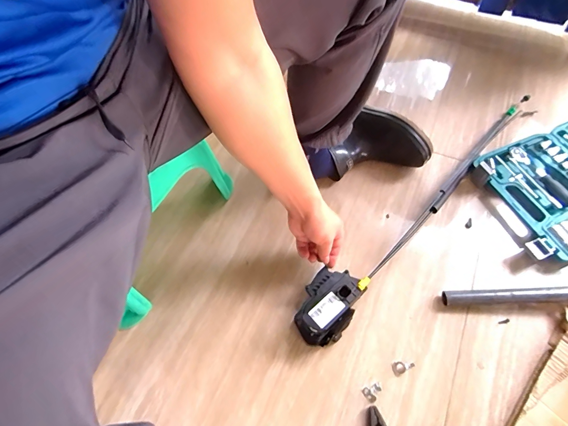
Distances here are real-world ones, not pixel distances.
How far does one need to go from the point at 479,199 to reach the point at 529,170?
11.6 centimetres

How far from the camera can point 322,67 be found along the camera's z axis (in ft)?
1.421

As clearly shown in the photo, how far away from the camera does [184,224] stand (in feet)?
2.250

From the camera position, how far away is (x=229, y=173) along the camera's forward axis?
73.2 cm

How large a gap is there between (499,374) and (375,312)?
0.674 ft

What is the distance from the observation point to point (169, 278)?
2.114 feet

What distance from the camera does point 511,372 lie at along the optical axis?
0.516m

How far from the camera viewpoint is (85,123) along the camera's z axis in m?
0.295

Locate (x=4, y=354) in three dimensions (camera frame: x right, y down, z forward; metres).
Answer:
(-0.140, 0.071, 0.164)

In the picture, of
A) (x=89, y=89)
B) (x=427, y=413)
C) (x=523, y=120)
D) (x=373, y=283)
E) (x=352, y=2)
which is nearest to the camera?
(x=89, y=89)

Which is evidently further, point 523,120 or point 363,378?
point 523,120

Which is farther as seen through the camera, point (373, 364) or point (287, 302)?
point (287, 302)

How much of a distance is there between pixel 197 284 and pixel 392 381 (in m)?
0.368

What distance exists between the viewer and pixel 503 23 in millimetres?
1000

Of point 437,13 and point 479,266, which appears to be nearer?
point 479,266

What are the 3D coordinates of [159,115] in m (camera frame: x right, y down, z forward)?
(-0.140, -0.109, 0.367)

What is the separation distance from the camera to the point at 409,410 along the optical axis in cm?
49.6

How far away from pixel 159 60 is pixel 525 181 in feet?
2.299

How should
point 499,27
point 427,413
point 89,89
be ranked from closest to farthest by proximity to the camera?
point 89,89 → point 427,413 → point 499,27

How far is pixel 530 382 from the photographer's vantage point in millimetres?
510

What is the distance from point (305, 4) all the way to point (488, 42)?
89.8 cm

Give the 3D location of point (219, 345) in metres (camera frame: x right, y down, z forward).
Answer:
(-0.109, 0.222, 0.549)

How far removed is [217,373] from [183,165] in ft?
1.124
